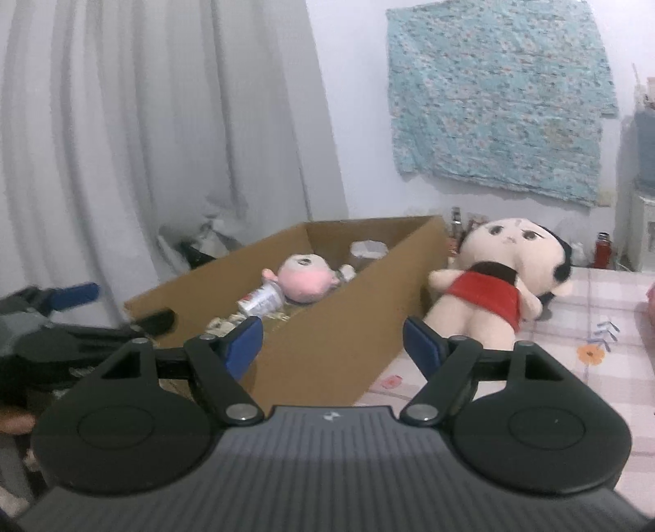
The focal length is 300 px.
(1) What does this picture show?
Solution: A black gripper with blue-tipped jaws faces an open cardboard box holding a pink toy and other items, beside a plush doll in red on a checked cloth.
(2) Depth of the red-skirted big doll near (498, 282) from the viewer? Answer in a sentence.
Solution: The distance between the lens and the red-skirted big doll near (498, 282) is 24.8cm.
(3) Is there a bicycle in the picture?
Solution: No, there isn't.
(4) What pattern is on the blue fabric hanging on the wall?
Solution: It has a small floral-looking print.
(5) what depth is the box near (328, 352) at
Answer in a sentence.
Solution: In this image, the depth of the box near (328, 352) is roughly 21.9cm.
